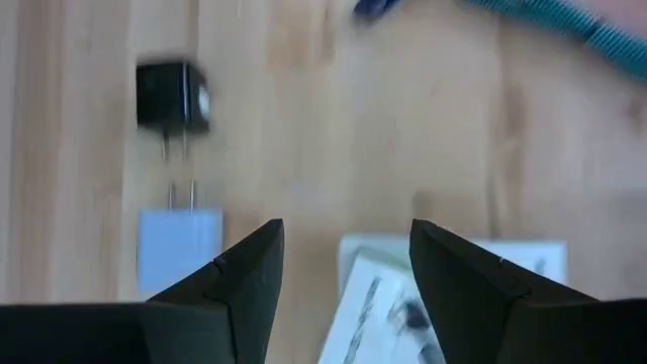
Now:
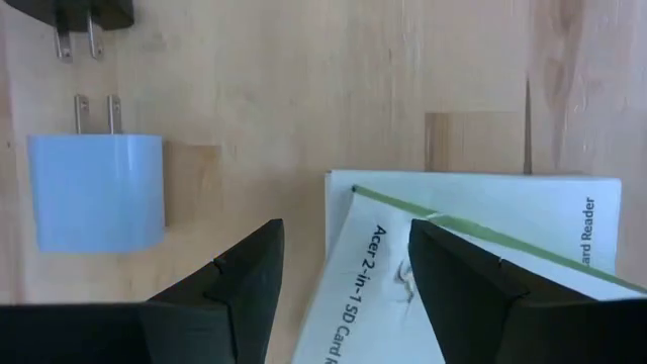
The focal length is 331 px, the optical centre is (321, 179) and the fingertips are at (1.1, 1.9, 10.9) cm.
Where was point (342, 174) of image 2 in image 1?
[350, 238]
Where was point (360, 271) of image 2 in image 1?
[361, 312]
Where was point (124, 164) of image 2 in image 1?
[201, 232]
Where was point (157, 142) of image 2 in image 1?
[219, 215]
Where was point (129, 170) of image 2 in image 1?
[204, 236]
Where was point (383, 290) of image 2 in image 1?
[379, 326]
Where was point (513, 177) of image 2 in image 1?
[482, 241]
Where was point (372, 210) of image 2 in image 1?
[372, 265]
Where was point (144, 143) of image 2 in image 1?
[212, 216]
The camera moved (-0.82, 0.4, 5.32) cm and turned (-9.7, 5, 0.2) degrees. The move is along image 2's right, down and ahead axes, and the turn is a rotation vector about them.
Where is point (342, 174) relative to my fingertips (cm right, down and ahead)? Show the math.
Same point in image 1: (350, 238)
Lens distortion: small
Without the rotation = (350, 238) rotated by (9.7, -5, -0.2) degrees = (321, 181)
Disparity in x = 321 - 342 = -21 px
Pixels from centre = 321 - 321 = 0 px
Depth = (focal length * move right - pixels from centre * move ahead) / disparity = (331 * (-0.82) - 0 * 5.32) / (-21) = (-271.42 - 0) / (-21) = -271.42 / (-21) = 12.9 cm
Right of the camera = (x - centre x) * depth / focal length = (342 - 321) * 12.9 / 331 = 0.8 cm
Down from the camera = (y - centre y) * depth / focal length = (174 - 179) * 12.9 / 331 = -0.2 cm
Offset = (right, down, depth) - fingertips = (0.8, -0.2, 12.9) - (1.1, 1.9, 10.9) = (-0.3, -2.1, 2.0) cm
Between the fingers? no
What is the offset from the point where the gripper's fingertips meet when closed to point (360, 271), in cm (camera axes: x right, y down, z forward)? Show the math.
Same point in image 1: (361, 312)
Lens distortion: small
Without the rotation = (361, 312) rotated by (9.7, -5, -0.2) degrees = (331, 250)
Disparity in x = 331 - 360 = -29 px
Pixels from centre = 331 - 321 = 10 px
Depth = (focal length * move right - pixels from centre * move ahead) / disparity = (331 * (-0.82) - 10 * 5.32) / (-29) = (-271.42 - 53.2) / (-29) = -324.62 / (-29) = 11.2 cm
Right of the camera = (x - centre x) * depth / focal length = (360 - 321) * 11.2 / 331 = 1.3 cm
Down from the camera = (y - centre y) * depth / focal length = (271 - 179) * 11.2 / 331 = 3.1 cm
Offset = (right, down, depth) - fingertips = (1.3, 3.1, 11.2) - (1.1, 1.9, 10.9) = (0.2, 1.2, 0.3) cm
Between the fingers? maybe
